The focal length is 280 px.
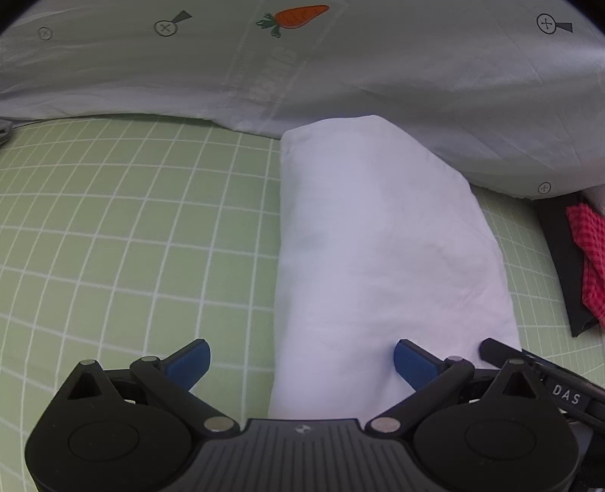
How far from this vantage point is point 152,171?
0.230m

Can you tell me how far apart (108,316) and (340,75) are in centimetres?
35.3

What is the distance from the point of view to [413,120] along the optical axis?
1.062 ft

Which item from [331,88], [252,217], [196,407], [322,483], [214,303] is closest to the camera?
[322,483]

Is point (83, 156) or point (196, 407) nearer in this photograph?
point (196, 407)

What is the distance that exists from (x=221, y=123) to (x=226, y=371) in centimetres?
25.5

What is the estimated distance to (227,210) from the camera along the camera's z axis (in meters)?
0.230

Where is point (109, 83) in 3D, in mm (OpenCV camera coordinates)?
(-241, -241, 241)

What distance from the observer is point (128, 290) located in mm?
179

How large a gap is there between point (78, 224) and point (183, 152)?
0.125m

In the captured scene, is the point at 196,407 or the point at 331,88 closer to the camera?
the point at 196,407

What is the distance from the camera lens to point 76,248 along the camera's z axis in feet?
0.594

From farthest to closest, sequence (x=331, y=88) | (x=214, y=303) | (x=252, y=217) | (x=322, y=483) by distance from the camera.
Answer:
(x=331, y=88) → (x=252, y=217) → (x=214, y=303) → (x=322, y=483)

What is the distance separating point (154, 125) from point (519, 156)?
0.530 m

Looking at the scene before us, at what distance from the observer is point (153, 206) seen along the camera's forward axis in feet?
0.705

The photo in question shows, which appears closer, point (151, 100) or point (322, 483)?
point (322, 483)

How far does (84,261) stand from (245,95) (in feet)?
0.876

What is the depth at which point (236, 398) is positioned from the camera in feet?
0.545

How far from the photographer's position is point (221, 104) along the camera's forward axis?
0.283 meters

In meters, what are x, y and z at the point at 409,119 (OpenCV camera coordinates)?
(0.154, -0.209, 0.325)

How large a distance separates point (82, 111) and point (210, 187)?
0.248m

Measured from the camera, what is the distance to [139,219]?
0.677ft

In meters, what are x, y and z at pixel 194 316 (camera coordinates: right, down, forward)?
(-0.071, 0.031, 0.184)
